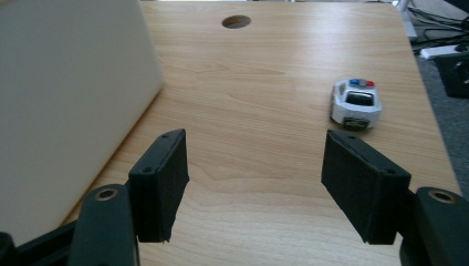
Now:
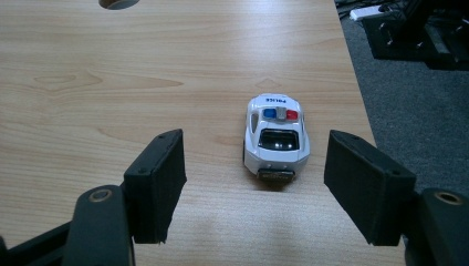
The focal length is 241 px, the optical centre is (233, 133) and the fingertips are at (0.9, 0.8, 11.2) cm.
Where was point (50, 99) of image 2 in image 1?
[196, 76]
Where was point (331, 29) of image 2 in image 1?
[399, 45]
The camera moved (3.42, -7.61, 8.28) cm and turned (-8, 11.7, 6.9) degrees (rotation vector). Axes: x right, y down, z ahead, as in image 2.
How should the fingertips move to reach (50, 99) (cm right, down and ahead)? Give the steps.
Same point in image 1: (196, 76)
Lens distortion: small
Without the rotation = (196, 76) rotated by (8, -11.7, -6.9) degrees = (131, 43)
Disparity in x = 131 - 50 = 81 px
Pixels from centre = 131 - 233 = -102 px
Depth = (focal length · move right - pixels from centre · move ahead) / disparity = (241 · 3.42 - (-102) · 8.28) / 81 = (824.22 - (-844.56)) / 81 = 1668.78 / 81 = 20.6 cm
Right of the camera ≈ -15.9 cm
Down from the camera ≈ -3.0 cm
Offset = (right, down, depth) - fingertips = (-15.9, -3.0, 20.6) - (0.9, 0.8, 11.2) = (-16.8, -3.8, 9.4) cm
Is that point where the fingertips would close? no
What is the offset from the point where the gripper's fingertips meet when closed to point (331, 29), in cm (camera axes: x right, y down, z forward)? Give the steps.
Same point in image 1: (399, 45)
Lens distortion: small
Without the rotation = (399, 45) rotated by (8, -11.7, -6.9) degrees = (330, 0)
Disparity in y = 0 - 29 = -29 px
Pixels from centre = 0 - 133 = -133 px
Depth = (focal length · move down - pixels from centre · move ahead) / disparity = (241 · (-7.61) - (-133) · 8.28) / (-29) = (-1834.01 - (-1101.24)) / (-29) = -732.77 / (-29) = 25.3 cm
Right of the camera = (x - centre x) · depth / focal length = (331 - 233) · 25.3 / 241 = 10.3 cm
Down from the camera = (y - centre y) · depth / focal length = (29 - 133) · 25.3 / 241 = -10.9 cm
Offset = (right, down, depth) - fingertips = (10.3, -10.9, 25.3) - (0.9, 0.8, 11.2) = (9.4, -11.7, 14.1) cm
Is that point where the fingertips would close? no
